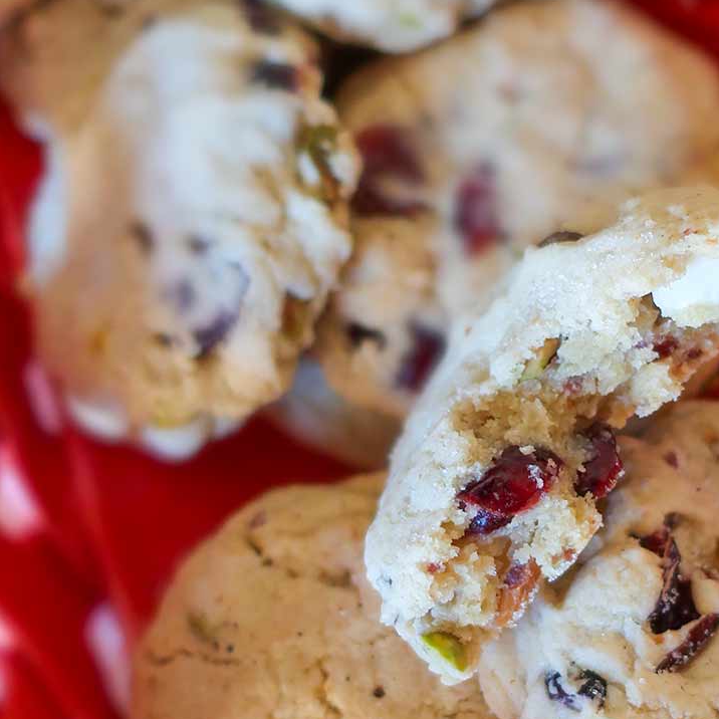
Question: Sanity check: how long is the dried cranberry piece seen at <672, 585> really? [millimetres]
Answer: 15 mm

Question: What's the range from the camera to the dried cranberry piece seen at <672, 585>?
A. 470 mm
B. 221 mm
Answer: B

